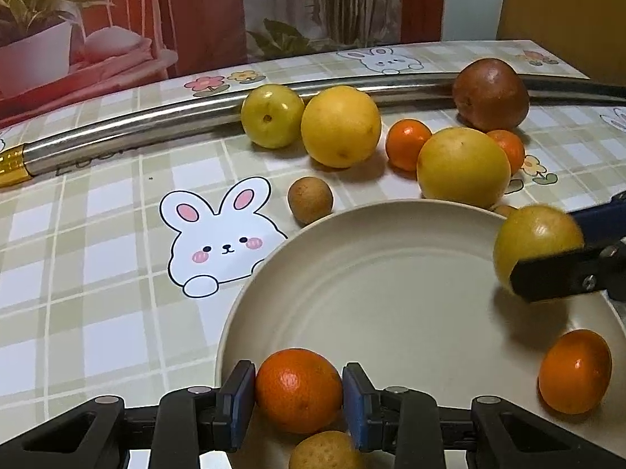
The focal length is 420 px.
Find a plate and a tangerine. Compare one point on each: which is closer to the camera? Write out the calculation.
Plate: pixel (389, 285), depth ≈ 21.2 cm
Tangerine: pixel (299, 389), depth ≈ 14.1 cm
Depths: 14.1 < 21.2
Closer: tangerine
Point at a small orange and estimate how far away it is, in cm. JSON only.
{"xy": [576, 371], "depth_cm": 14.8}
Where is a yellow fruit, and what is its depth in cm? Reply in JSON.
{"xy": [326, 461], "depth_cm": 13.0}
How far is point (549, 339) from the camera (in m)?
0.188
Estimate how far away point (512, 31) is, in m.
0.549
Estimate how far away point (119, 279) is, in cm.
22.7
